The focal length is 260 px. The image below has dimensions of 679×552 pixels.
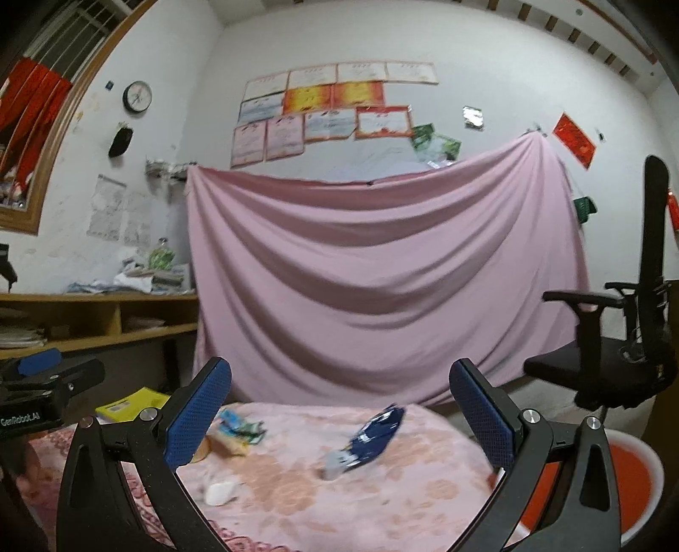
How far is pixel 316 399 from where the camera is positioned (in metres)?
0.964

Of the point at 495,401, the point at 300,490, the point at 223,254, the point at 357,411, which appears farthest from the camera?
the point at 223,254

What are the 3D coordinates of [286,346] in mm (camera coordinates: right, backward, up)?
(-196, -998, -251)

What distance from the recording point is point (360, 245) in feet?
3.384

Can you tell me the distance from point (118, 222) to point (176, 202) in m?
0.404

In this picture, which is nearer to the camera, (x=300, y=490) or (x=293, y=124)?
(x=300, y=490)

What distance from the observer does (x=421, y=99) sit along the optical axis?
1.052 metres

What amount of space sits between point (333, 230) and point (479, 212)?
2.066 feet

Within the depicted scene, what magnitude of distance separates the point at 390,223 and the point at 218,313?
2.616 feet

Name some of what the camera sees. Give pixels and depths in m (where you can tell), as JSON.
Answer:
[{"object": "cloth", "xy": [382, 501], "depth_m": 0.177}, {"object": "blue foil wrapper", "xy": [374, 437], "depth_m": 0.276}, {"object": "black office chair", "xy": [624, 365]}, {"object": "white scrap", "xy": [219, 495]}, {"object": "orange bucket", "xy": [637, 480]}]

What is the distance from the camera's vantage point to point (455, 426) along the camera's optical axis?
3.177ft

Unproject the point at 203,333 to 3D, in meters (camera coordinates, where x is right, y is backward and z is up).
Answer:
(-0.564, -0.993, -0.216)

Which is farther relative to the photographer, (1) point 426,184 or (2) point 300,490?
(1) point 426,184

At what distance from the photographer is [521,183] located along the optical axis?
928 mm

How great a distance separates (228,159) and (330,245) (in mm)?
754

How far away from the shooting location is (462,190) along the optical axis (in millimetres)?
980

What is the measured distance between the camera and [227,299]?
3.420ft

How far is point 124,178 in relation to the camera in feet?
2.868
